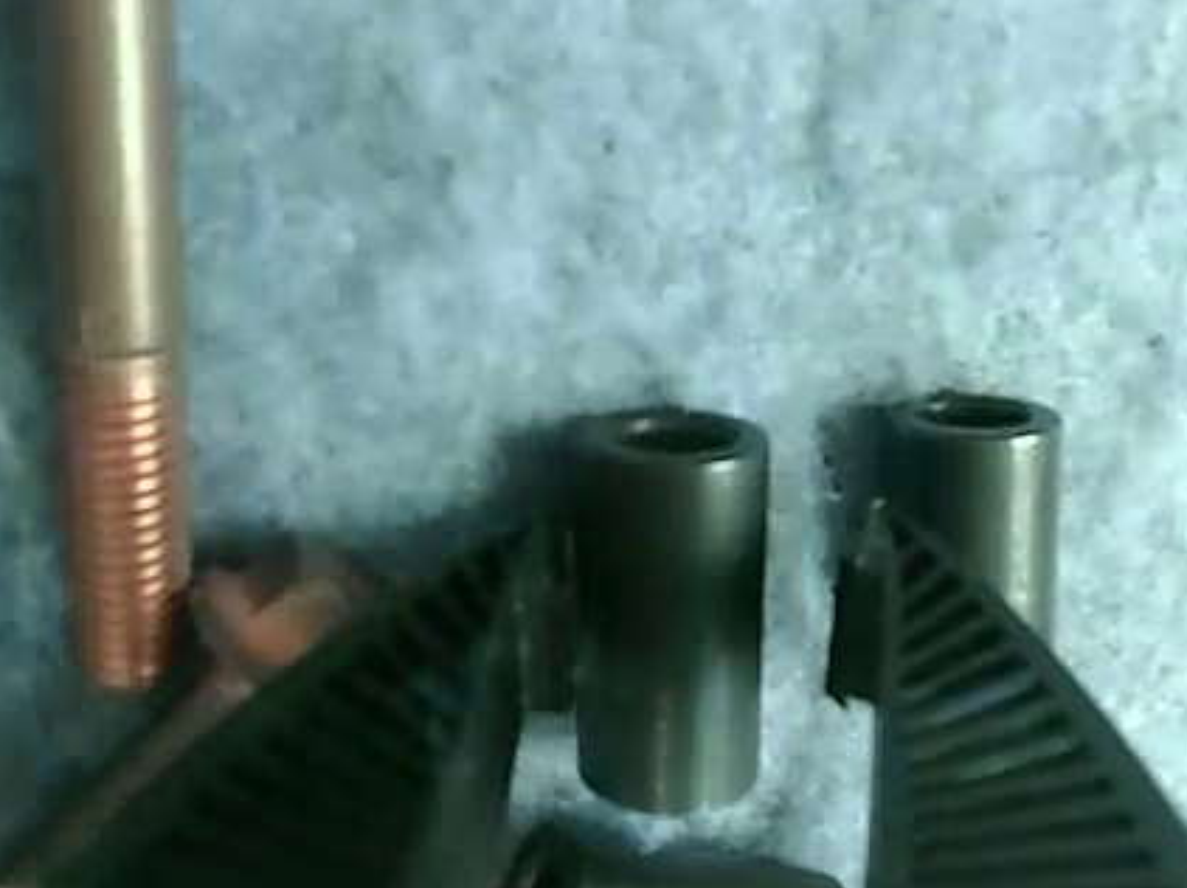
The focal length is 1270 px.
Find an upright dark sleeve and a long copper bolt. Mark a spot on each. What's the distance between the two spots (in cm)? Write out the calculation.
Upright dark sleeve: pixel (670, 602), depth ≈ 10.9 cm
Long copper bolt: pixel (119, 195), depth ≈ 9.5 cm
Offset in the image plane ≈ 5.3 cm
Depth offset = 10.9 − 9.5 = 1.4 cm
Distance = √(offset in the image plane² + depth offset²) = √(5.3² + 1.4²) = 5.5 cm
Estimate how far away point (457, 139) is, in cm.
11.2
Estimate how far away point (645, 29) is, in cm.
11.7
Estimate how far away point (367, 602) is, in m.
0.10
